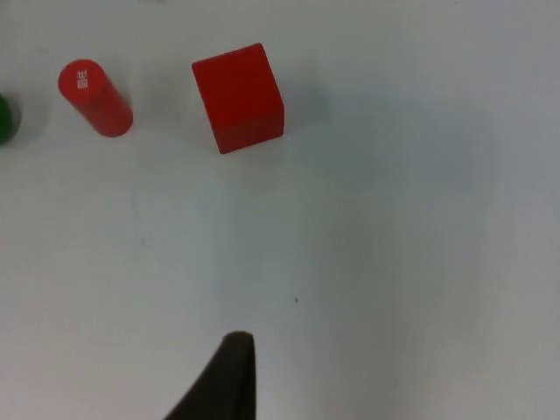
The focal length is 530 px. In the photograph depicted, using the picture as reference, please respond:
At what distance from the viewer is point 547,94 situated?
1.298 ft

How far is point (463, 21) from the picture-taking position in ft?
1.349

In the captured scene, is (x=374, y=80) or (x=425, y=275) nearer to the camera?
(x=425, y=275)

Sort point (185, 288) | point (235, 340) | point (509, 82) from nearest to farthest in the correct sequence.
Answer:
1. point (235, 340)
2. point (185, 288)
3. point (509, 82)

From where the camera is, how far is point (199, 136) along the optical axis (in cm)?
38.8

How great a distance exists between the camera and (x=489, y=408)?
1.116ft

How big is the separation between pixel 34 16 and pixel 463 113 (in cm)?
33.3

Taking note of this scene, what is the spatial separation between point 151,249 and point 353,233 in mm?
139

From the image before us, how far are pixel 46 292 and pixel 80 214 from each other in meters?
0.057

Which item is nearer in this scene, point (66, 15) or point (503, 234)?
point (503, 234)

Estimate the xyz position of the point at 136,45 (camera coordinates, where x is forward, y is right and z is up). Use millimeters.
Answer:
(407, -108, 137)

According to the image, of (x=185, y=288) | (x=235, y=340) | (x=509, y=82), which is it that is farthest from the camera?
(x=509, y=82)

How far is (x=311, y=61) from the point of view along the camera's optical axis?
0.403 meters

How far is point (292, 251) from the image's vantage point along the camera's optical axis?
36.6 cm

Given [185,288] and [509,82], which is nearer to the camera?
[185,288]

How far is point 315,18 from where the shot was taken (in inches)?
16.24

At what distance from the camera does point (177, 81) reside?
399 mm

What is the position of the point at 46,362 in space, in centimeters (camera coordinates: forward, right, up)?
(34.8, -15.0, -8.9)

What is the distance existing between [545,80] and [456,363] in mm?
219

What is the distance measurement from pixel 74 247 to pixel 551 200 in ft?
1.087

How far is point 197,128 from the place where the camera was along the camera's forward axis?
39.0 cm

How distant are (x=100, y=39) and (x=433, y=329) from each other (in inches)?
12.65

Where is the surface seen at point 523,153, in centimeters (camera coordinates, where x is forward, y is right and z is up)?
(38.4, 17.4, 5.1)
